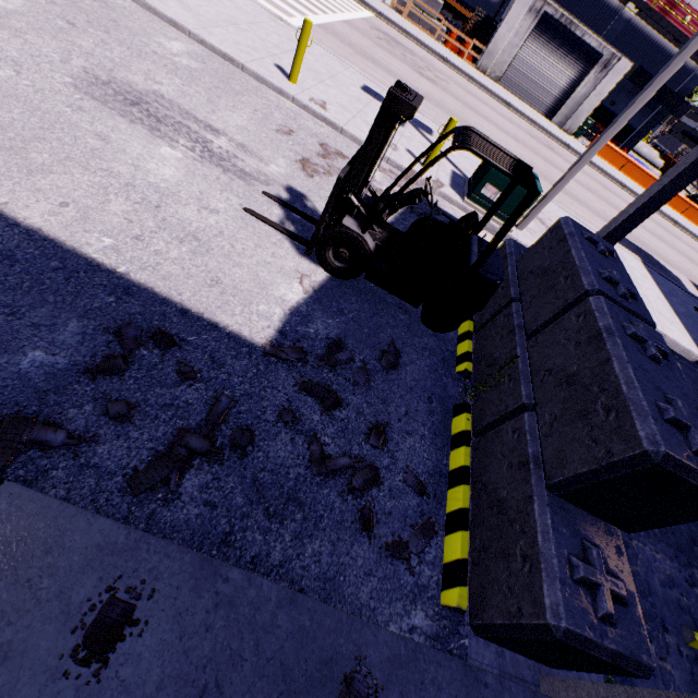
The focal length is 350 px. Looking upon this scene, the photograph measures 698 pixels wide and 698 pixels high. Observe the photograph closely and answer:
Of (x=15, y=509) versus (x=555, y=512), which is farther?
(x=555, y=512)

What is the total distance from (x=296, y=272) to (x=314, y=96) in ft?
20.4

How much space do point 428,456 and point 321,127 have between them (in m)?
7.53

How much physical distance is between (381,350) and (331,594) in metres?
2.69

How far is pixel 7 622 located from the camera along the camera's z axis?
1843mm

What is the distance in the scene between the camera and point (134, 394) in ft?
9.70

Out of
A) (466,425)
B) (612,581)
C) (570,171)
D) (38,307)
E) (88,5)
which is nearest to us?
(612,581)

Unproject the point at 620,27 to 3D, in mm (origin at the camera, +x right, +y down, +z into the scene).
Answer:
(21574, -25567, 27781)

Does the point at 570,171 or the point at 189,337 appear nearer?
the point at 189,337

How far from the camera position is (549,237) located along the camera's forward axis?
5105 millimetres

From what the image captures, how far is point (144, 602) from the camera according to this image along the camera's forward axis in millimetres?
2043

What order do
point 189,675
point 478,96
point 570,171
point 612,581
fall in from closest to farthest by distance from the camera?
1. point 189,675
2. point 612,581
3. point 570,171
4. point 478,96

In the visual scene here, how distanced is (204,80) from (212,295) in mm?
5575

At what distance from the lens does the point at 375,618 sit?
109 inches

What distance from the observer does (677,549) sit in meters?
5.97

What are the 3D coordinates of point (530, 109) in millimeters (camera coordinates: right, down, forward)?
(13512, -17813, 25969)

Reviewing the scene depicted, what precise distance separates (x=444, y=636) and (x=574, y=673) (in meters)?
1.54

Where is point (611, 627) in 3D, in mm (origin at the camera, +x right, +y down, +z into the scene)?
(1957, 2079, 2604)

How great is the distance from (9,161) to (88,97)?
196 cm

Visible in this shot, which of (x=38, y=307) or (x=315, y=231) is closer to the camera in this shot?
(x=38, y=307)

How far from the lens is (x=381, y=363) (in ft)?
14.5

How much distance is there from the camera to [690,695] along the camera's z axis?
227 cm

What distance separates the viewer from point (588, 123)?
87.8 feet
